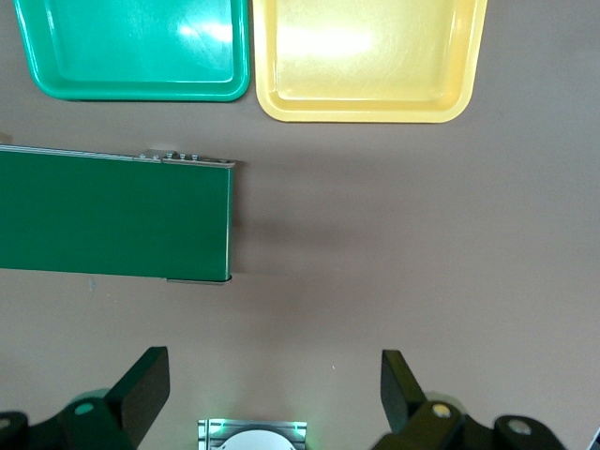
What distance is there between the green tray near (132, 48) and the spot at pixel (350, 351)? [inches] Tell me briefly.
Roughly 21.2 in.
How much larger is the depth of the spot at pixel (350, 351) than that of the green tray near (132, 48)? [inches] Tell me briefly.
About 6.9 in further away.
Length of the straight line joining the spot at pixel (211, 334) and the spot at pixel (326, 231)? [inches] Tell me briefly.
Estimated: 10.0 in.
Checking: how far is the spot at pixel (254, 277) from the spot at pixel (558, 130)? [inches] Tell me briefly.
Around 18.7 in.
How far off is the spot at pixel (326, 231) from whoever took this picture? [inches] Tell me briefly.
20.8 in from the camera.
